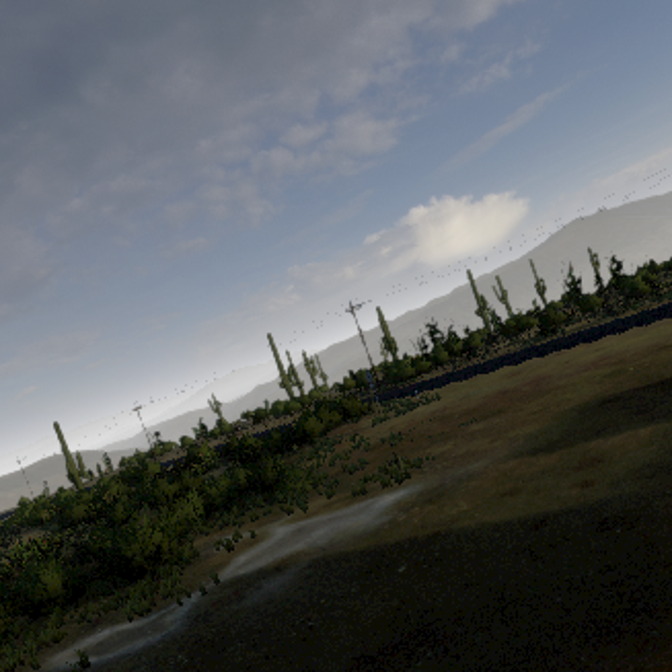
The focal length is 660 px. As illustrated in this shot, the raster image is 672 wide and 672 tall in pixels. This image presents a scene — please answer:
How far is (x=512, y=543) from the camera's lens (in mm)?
10958

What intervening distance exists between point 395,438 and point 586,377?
26.7ft

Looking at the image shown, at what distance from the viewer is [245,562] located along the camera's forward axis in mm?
17449

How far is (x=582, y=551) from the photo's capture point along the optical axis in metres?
9.41

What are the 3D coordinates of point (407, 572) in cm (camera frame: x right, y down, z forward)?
(132, 436, 1156)

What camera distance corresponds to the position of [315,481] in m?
24.6

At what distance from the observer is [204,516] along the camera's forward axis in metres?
26.6

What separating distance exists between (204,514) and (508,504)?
16.9m

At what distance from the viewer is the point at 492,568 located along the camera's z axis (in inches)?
396

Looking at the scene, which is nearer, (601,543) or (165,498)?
(601,543)

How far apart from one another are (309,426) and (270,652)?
88.3 feet

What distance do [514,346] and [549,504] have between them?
38668 millimetres

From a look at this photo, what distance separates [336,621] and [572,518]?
441 centimetres

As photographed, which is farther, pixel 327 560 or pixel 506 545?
pixel 327 560

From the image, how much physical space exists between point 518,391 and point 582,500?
16.9 m

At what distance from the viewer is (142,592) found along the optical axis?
686 inches

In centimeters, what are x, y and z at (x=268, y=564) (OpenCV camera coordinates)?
(-170, 587, 1624)

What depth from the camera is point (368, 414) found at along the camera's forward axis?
38981mm

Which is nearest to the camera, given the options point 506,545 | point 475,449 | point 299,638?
point 299,638

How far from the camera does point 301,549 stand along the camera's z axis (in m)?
16.4

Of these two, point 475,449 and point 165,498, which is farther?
point 165,498

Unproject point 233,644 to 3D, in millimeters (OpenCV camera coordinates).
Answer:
(-1814, 5528, 11251)

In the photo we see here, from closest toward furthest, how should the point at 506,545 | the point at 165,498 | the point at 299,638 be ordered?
1. the point at 299,638
2. the point at 506,545
3. the point at 165,498
